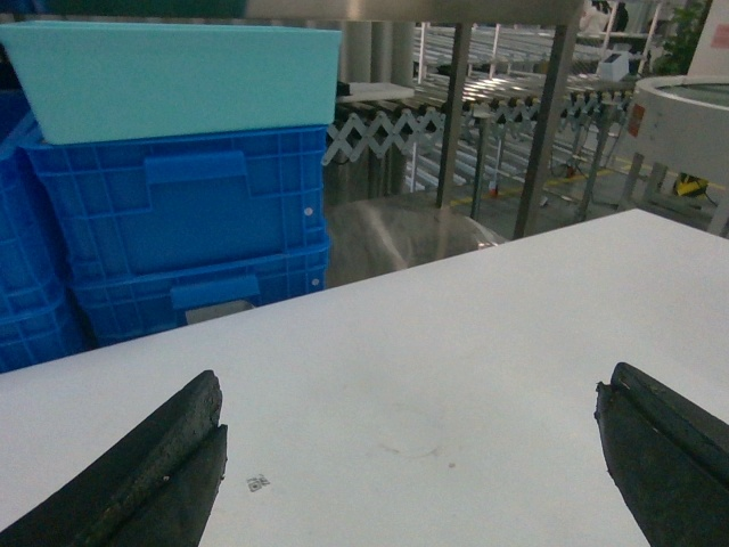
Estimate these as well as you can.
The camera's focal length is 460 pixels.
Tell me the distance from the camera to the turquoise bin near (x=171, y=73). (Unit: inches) Roughly 17.9 inches
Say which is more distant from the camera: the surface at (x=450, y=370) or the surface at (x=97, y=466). The surface at (x=450, y=370)
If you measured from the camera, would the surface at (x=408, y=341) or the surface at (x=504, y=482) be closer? The surface at (x=504, y=482)
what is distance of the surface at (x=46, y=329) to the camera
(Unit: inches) Roughly 19.2 inches
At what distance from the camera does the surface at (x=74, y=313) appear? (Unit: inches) Roughly 20.9 inches
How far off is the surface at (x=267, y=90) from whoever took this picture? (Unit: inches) Roughly 19.8 inches
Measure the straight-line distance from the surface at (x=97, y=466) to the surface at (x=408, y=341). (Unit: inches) Roughly 18.6 inches
